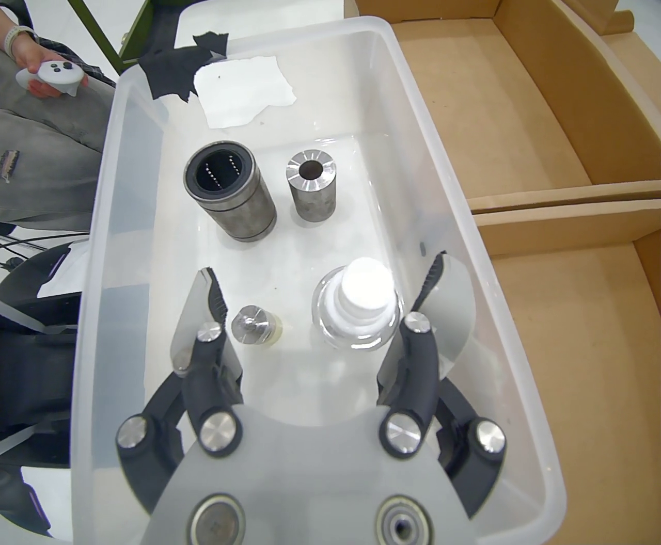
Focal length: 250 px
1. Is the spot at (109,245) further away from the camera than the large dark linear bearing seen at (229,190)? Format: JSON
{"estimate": false}
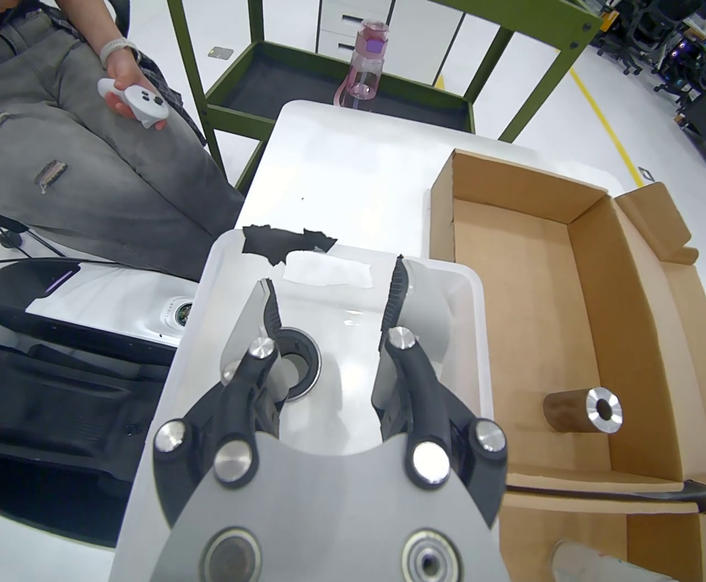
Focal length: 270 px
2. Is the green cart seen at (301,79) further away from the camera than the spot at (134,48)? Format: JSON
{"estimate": true}
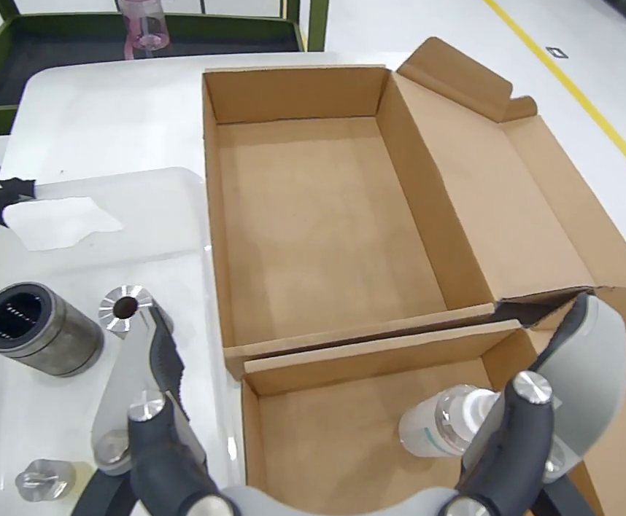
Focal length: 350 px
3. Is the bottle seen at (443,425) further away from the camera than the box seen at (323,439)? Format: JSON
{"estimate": false}
